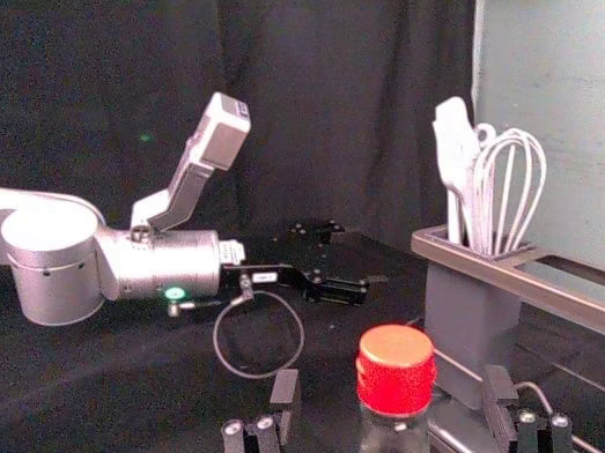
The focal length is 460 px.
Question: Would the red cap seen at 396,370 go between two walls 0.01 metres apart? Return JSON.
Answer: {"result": false}

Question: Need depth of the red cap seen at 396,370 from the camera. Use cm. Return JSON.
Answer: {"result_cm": 16.5}

